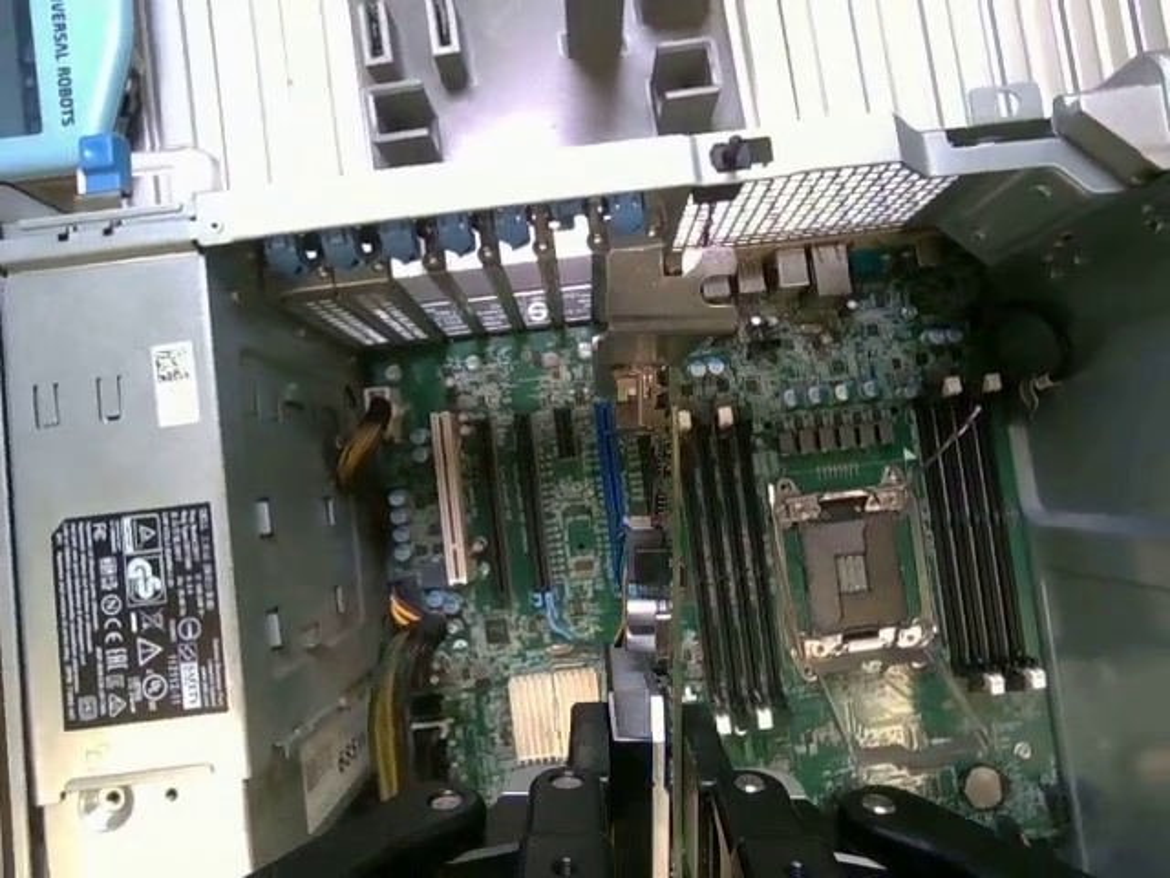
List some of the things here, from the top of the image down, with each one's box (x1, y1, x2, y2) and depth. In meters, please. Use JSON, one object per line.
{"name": "gray fixture plate", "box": [364, 0, 744, 161], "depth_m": 0.401}
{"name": "silver CPU socket", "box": [770, 466, 938, 679], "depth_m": 0.362}
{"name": "beige heatsink", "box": [508, 666, 600, 765], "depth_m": 0.355}

